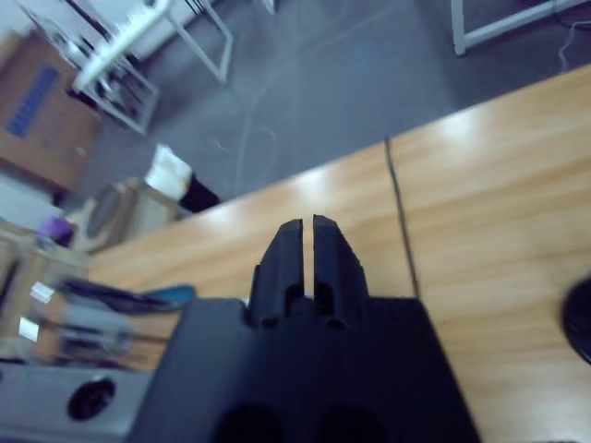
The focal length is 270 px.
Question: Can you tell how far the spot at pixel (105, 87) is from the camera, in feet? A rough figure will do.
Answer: 10ft

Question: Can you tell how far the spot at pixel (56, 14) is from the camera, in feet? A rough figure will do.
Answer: 10ft

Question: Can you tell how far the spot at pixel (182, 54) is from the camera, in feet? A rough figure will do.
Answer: 12ft

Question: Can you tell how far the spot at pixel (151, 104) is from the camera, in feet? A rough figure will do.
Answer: 11ft

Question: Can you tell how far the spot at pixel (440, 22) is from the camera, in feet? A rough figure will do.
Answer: 5ft

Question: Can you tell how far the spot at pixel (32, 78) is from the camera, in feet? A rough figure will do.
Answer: 10ft

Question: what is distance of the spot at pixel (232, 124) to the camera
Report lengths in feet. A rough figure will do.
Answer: 7ft

